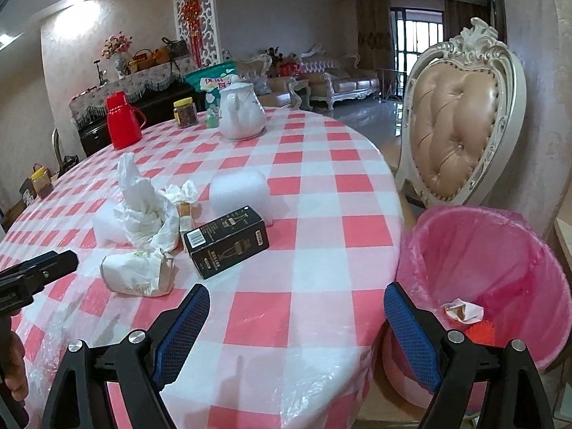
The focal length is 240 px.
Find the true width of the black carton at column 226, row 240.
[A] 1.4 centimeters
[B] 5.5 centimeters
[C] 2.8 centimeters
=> B
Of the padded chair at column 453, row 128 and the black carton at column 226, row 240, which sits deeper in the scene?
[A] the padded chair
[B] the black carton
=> A
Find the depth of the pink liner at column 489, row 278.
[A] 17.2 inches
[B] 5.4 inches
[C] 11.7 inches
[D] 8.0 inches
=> C
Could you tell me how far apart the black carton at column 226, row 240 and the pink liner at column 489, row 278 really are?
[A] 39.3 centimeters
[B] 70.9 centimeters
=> A
